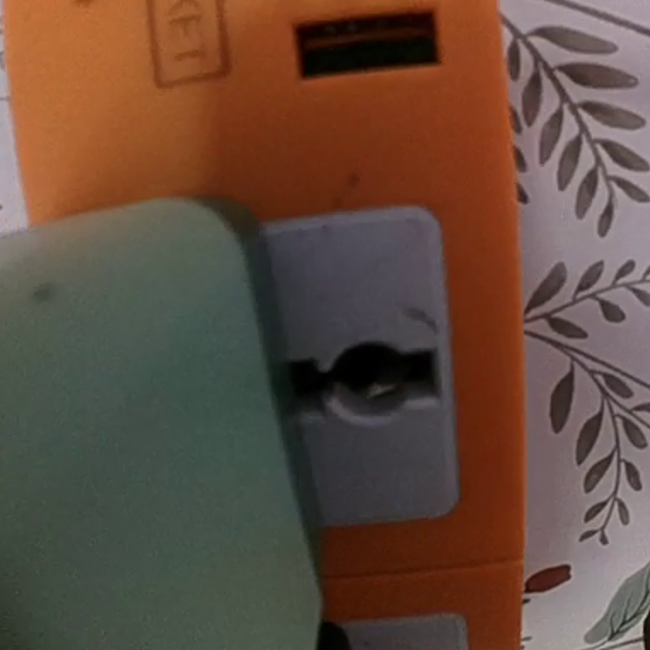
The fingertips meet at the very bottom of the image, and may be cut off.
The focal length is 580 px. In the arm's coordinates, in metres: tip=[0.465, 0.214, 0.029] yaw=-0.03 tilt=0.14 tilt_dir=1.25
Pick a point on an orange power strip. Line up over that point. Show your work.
Orange power strip: at (188, 62)
Where the gripper would land: (396, 631)
Error right in the picture ≈ -0.019 m
Error up in the picture ≈ 0.087 m
Picture right, in the arm's axes = (cos(yaw), sin(yaw)) = (cos(-0.03), sin(-0.03)) = (1.000, -0.030)
Picture up, in the arm's axes = (-sin(yaw), cos(yaw)) = (0.030, 1.000)
Move = error right · picture right + error up · picture up = -0.019 · (1.000, -0.030) + 0.087 · (0.030, 1.000) = (-0.016, 0.088) m
New position = tip + move = (0.465, 0.214) + (-0.016, 0.088) = (0.449, 0.302) m
Length of the move = √((-0.016)² + 0.088²) = 0.089 m
Lined up before the move (within 0.02 m)? 0.089 ≥ 0.02, so no
